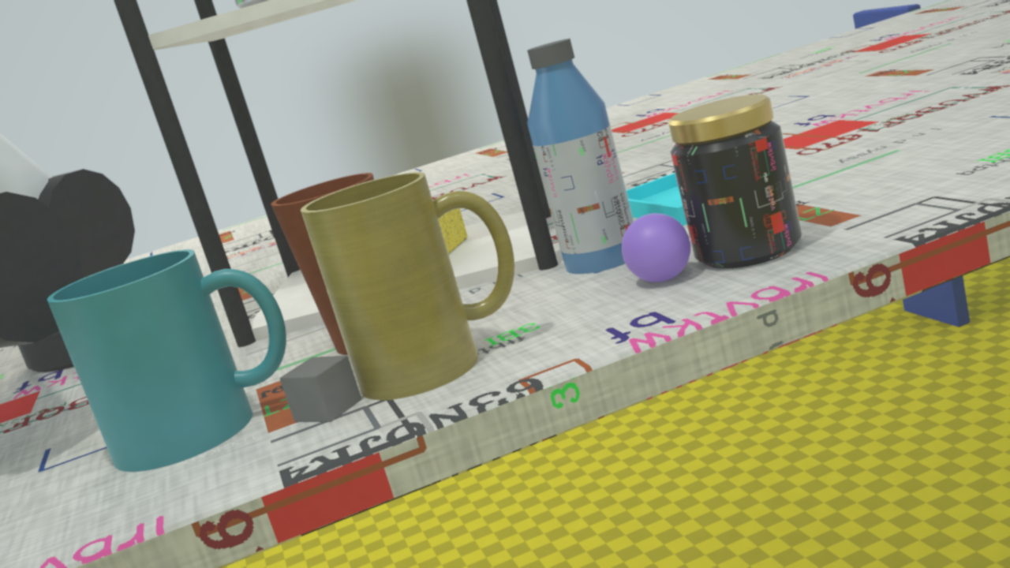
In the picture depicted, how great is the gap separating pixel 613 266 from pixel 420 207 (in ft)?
0.628

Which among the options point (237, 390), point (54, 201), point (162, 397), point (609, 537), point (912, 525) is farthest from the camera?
point (609, 537)

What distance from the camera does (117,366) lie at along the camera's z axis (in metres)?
0.554

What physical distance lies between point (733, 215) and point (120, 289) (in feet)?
1.146

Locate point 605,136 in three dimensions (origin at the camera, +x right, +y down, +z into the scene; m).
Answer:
(0.067, -0.099, 0.693)

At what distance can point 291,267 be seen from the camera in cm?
93.5

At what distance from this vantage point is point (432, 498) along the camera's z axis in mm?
2318

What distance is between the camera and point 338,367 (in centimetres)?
57.4

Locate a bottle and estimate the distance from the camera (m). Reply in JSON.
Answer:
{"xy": [577, 162], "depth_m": 0.687}

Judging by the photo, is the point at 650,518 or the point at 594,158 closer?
the point at 594,158

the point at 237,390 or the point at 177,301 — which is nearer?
the point at 177,301

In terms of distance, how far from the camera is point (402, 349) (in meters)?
0.564

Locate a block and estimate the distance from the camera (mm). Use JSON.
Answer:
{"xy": [320, 389], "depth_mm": 561}

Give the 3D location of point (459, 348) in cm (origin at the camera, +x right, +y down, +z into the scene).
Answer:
(-2.5, 3.6, 58.1)

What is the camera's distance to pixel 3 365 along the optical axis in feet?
3.071

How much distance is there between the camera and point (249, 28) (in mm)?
823

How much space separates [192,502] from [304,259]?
194 mm

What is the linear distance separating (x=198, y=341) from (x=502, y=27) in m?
0.427

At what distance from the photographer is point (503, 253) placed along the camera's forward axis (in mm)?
591
